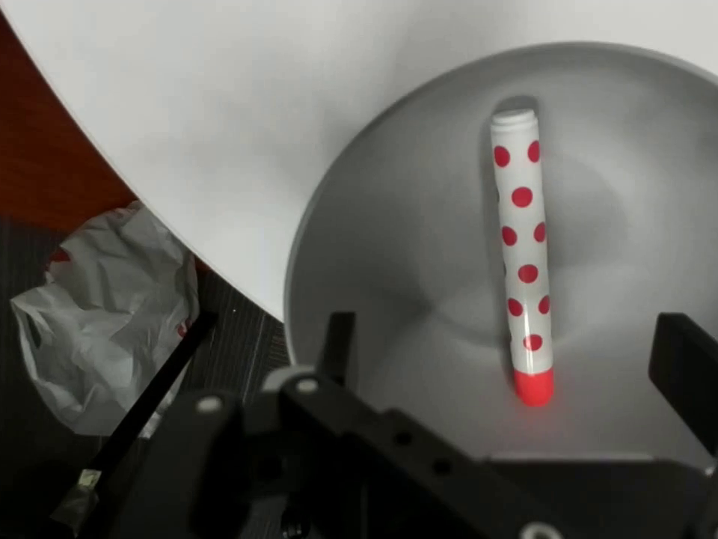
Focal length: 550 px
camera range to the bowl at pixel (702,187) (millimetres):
193
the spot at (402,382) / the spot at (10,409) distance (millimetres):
1326
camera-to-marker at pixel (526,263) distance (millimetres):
208
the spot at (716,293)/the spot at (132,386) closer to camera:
spot at (716,293)
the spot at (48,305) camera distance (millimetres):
773
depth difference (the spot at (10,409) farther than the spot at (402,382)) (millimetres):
1043
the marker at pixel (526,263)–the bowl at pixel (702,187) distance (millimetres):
69
